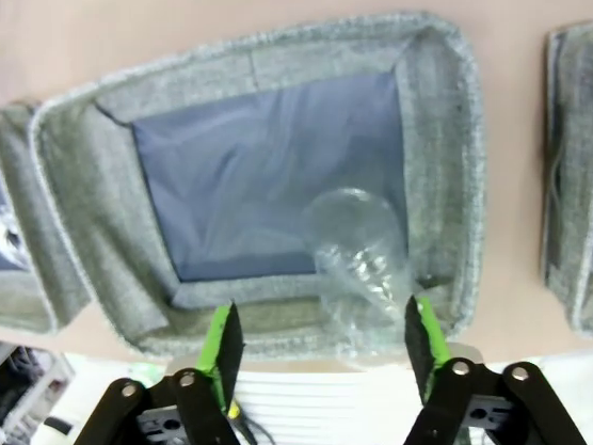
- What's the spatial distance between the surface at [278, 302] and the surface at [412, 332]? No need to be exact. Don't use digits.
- Twenty-one centimetres.
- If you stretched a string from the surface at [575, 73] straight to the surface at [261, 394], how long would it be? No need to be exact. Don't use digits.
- Sixty-three centimetres.
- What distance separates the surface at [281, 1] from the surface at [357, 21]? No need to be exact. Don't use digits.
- Ten centimetres.
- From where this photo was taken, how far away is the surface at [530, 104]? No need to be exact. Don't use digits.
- Twenty-five centimetres.
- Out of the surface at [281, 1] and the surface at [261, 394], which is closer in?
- The surface at [281, 1].
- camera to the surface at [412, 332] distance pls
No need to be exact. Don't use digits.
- Fourteen centimetres.
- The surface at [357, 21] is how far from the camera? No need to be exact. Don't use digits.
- Eighteen centimetres.
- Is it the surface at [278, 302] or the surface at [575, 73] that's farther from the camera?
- The surface at [278, 302].
